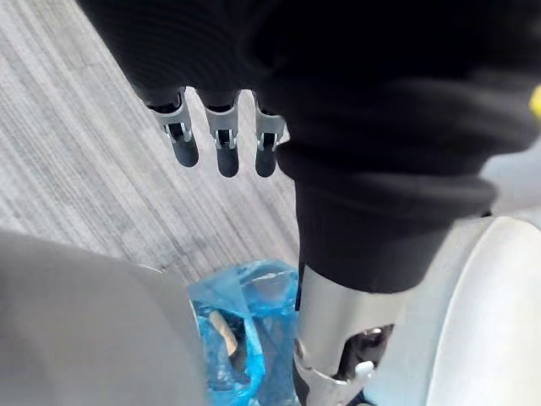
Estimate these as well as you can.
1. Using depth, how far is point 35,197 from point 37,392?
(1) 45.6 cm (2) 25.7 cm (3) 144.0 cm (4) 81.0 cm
1
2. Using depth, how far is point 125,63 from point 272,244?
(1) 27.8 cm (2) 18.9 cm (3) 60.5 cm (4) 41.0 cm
3
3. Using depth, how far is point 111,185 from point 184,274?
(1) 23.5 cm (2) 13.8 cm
1
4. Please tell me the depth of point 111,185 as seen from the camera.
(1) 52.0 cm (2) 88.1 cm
1
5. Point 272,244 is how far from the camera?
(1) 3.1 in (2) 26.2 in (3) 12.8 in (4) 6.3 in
2
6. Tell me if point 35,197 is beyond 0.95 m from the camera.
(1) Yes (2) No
2
